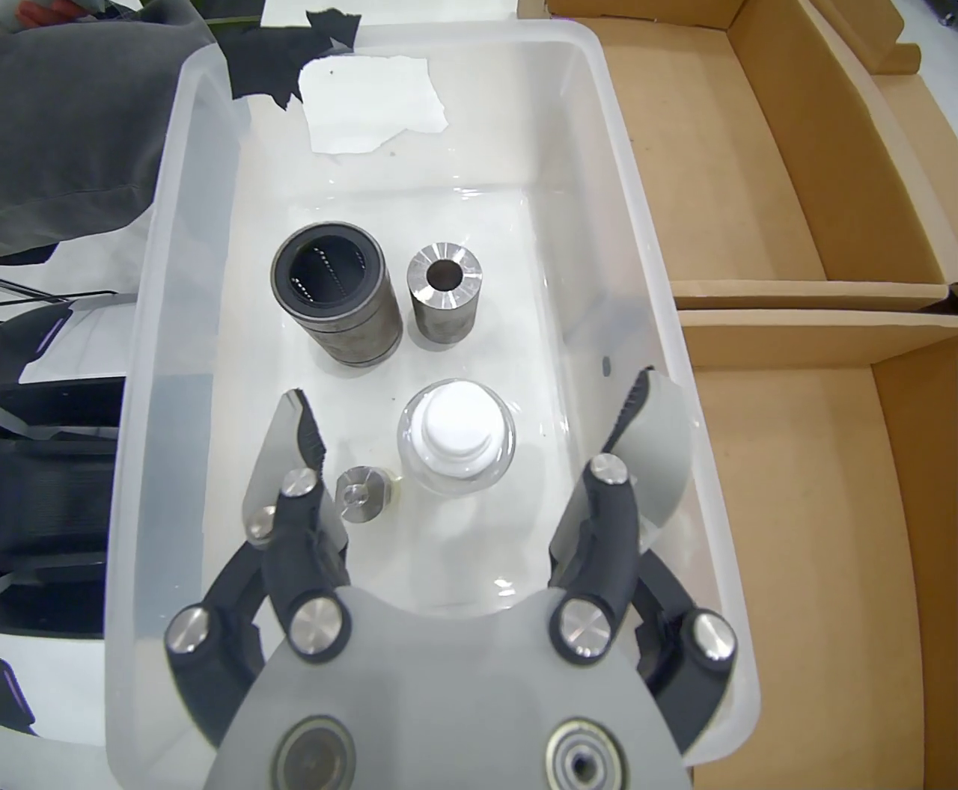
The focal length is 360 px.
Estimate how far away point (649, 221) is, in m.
0.136
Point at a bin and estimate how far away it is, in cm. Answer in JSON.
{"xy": [643, 247], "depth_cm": 13.5}
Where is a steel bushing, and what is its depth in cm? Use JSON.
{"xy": [445, 294], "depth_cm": 17.8}
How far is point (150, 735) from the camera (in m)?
0.097
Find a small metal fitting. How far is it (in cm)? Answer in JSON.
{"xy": [358, 495], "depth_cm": 15.6}
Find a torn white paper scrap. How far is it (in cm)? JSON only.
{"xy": [370, 104], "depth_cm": 18.7}
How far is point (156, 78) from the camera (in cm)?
26.4
